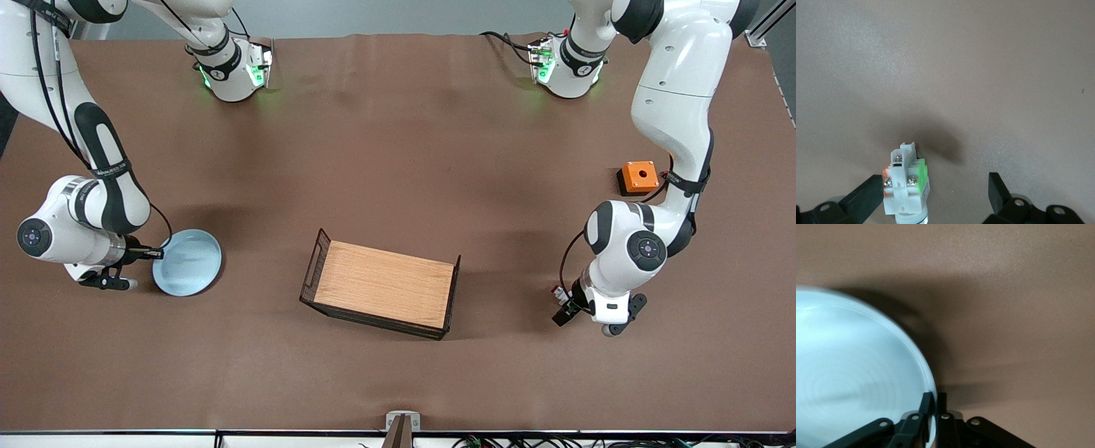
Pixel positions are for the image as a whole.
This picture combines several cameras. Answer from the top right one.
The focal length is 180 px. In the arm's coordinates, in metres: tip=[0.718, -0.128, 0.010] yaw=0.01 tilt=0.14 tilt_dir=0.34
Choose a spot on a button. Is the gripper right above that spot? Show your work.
Button: pixel (906, 182)
Where the gripper would land: (934, 176)
Offset right in the picture ≈ -0.024 m
Offset up in the picture ≈ 0.010 m (measured parallel to the ground, though from here the point appears below the landing spot)
Picture right, in the arm's axes = (cos(yaw), sin(yaw)) = (cos(0.01), sin(0.01)) = (1.000, 0.010)
Picture up, in the arm's axes = (-sin(yaw), cos(yaw)) = (-0.010, 1.000)
Move = offset right × picture right + offset up × picture up = -0.024 × (1.000, 0.010) + 0.010 × (-0.010, 1.000) = (-0.024, 0.010) m
Target = tip + move = (0.718, -0.128) + (-0.024, 0.010) = (0.694, -0.118) m
Distance to move = √((-0.024)² + 0.010²) = 0.026 m
Lined up (within 0.02 m)? 0.026 ≥ 0.02, so no
